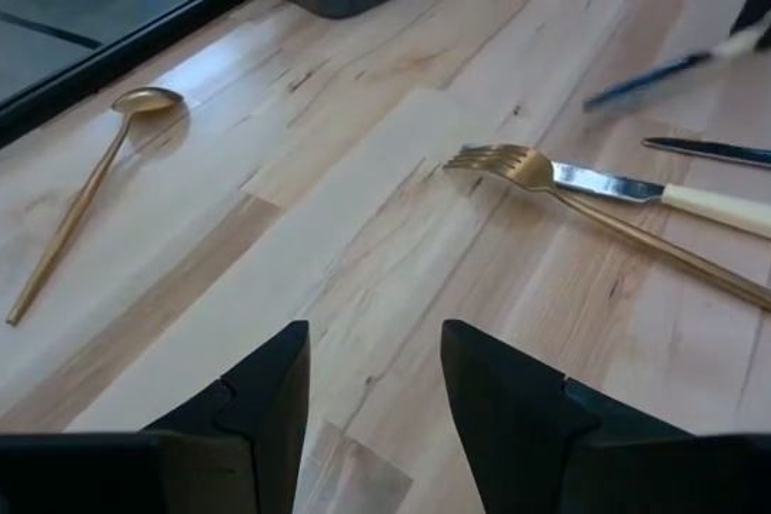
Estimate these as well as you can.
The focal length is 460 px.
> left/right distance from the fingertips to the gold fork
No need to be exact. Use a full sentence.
The horizontal offset in the image from the tool tip to the gold fork is 8 centimeters right.
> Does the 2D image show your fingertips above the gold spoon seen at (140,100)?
No.
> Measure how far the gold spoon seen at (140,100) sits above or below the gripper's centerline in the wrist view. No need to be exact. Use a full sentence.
The end-effector-frame vertical offset from the gripper line to the gold spoon seen at (140,100) comes out to 5 centimeters up.
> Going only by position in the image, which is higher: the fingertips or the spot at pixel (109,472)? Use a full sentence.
The fingertips are higher in the image.
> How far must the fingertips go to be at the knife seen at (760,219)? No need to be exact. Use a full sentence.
Right now, the knife seen at (760,219) is 23 centimeters from the gripper tips.
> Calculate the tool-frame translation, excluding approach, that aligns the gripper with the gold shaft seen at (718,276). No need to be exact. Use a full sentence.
In the gripper frame, pointing the fingers straight at the gold shaft seen at (718,276) calls for a shift of 16 centimeters right and 2 centimeters down.
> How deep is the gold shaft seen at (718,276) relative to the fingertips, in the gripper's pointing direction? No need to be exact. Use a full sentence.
The gold shaft seen at (718,276) lies ahead of the gripper tips, along the gripper axis, by 10 centimeters.
